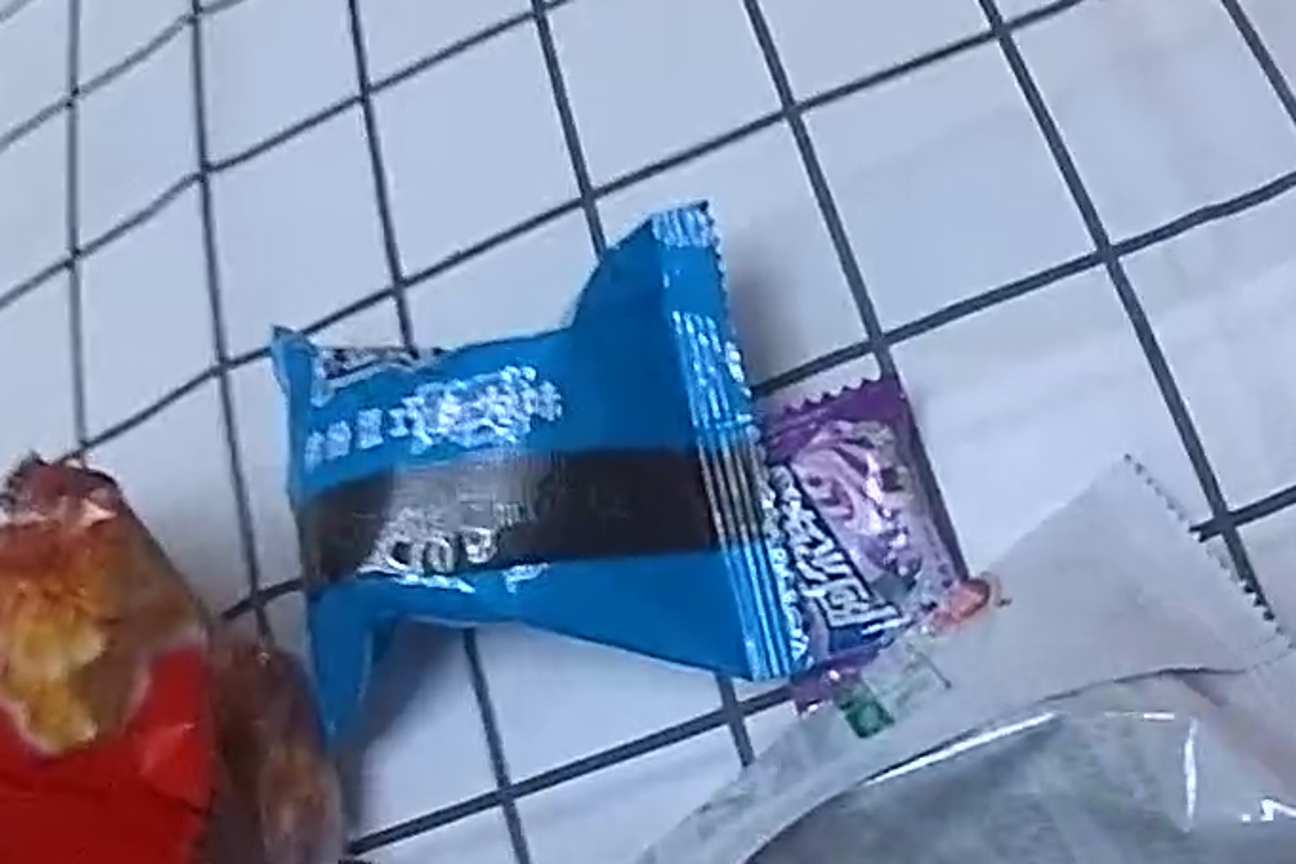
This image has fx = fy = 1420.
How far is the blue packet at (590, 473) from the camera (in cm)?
19.9
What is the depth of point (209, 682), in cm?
18.4
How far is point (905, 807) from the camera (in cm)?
16.0
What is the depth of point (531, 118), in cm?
23.8
